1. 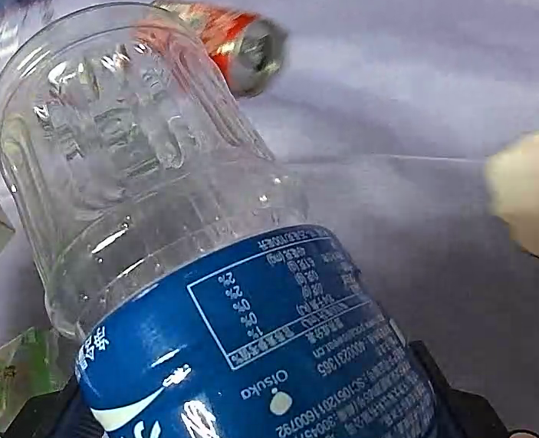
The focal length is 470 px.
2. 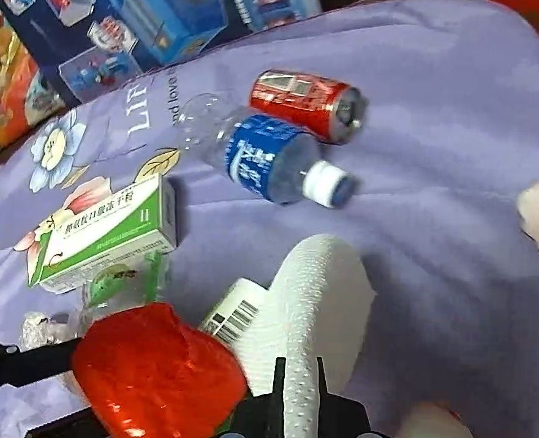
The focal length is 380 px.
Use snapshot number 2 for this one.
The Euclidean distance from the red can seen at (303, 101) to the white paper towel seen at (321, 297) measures 21.1 cm.
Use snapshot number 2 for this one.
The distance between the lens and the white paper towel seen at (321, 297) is 14.5 cm.
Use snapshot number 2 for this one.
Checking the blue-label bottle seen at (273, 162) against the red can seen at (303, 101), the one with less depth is the blue-label bottle.
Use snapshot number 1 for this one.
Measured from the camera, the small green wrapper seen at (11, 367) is 22.7 cm away.
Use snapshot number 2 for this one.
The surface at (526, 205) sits 22.3 cm from the camera.
